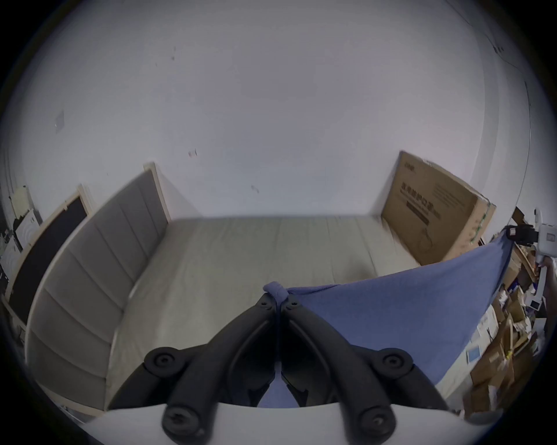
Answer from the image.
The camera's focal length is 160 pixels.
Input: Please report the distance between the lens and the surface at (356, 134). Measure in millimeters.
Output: 768 millimeters
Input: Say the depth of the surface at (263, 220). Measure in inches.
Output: 38.7 inches
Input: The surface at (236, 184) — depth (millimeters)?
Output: 889 millimeters
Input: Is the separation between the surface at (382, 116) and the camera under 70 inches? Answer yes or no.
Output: Yes
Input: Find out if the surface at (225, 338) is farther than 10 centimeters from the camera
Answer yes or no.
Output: No
